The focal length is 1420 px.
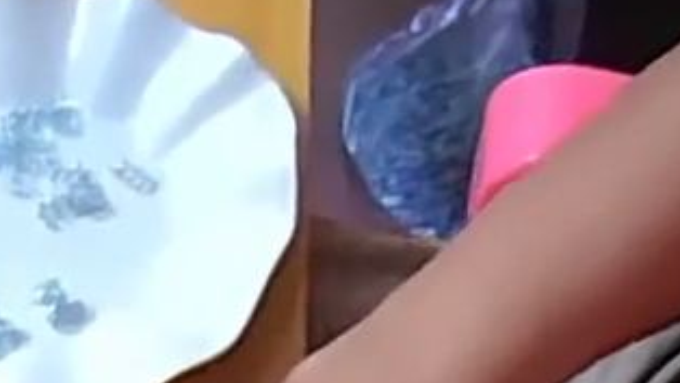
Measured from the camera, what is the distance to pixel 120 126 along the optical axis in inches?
20.11

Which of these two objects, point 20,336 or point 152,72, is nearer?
point 20,336

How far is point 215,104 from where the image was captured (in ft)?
1.643

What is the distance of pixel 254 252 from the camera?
1.511ft

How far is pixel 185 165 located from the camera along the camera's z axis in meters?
0.492

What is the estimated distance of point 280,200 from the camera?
0.466 metres

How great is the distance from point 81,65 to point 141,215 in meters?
0.069

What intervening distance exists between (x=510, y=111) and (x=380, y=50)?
22.84 inches

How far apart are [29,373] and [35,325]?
18mm

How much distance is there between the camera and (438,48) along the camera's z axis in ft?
3.519

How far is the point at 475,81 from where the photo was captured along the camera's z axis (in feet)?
3.554

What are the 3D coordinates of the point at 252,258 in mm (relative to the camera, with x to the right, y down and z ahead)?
(-28, 22, 459)

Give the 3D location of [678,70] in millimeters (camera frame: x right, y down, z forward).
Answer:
(105, -38, 447)

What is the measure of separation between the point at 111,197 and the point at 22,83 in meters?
0.062

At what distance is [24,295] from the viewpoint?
468 mm

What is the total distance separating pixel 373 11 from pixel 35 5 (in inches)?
42.35

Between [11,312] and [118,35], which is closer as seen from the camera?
[11,312]

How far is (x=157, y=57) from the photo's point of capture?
1.693 feet

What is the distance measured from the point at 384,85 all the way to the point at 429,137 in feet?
0.178

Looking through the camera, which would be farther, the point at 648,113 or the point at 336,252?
the point at 336,252

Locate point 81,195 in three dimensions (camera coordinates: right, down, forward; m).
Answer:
(-0.088, 0.001, 0.486)
